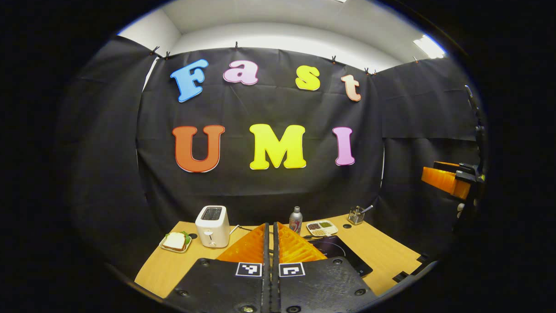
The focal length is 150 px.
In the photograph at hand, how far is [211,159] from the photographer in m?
0.748

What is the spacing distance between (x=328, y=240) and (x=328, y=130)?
0.732 meters

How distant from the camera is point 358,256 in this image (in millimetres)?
354

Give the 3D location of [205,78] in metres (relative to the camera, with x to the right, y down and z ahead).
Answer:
(-0.449, -0.565, 0.711)

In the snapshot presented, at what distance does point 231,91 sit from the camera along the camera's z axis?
766 mm

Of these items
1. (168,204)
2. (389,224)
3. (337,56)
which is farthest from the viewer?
(337,56)

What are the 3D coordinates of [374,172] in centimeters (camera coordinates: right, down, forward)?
(70.6, 12.8, 90.3)

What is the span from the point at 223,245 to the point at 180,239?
0.655 ft

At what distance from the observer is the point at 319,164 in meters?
0.909

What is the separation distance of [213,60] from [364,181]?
1.420m

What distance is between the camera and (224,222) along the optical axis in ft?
1.777

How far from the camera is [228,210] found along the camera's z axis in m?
0.779

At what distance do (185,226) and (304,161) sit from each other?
0.832 meters

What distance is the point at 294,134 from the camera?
2.834 ft

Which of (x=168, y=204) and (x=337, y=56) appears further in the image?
(x=337, y=56)

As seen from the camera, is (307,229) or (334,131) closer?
(307,229)

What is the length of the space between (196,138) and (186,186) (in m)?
0.314

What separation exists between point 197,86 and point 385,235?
141.4 centimetres

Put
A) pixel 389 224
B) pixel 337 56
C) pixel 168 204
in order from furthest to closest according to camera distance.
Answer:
pixel 337 56, pixel 389 224, pixel 168 204

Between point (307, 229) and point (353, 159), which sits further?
point (353, 159)

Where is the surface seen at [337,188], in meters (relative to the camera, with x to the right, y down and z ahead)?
(0.418, 0.251, 0.952)

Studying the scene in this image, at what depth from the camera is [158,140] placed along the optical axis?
25.13 inches

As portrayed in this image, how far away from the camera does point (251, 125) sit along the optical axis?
806 millimetres
